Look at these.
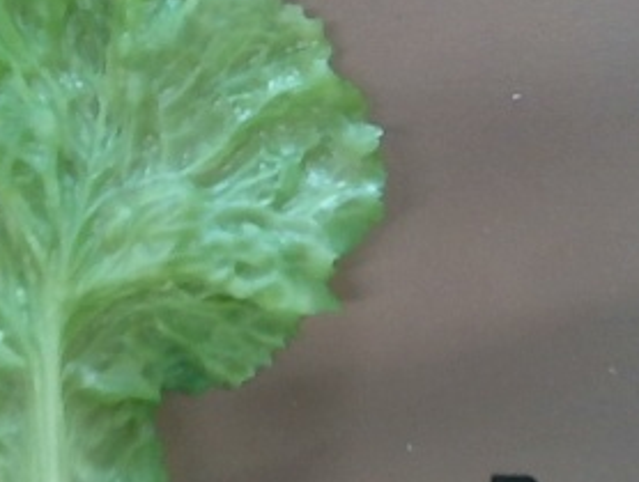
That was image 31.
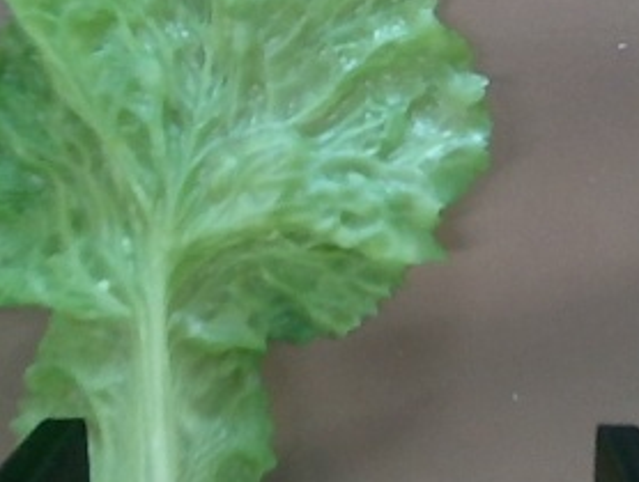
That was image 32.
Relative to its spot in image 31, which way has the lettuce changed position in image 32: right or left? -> Right.
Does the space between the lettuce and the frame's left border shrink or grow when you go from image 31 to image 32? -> Grow.
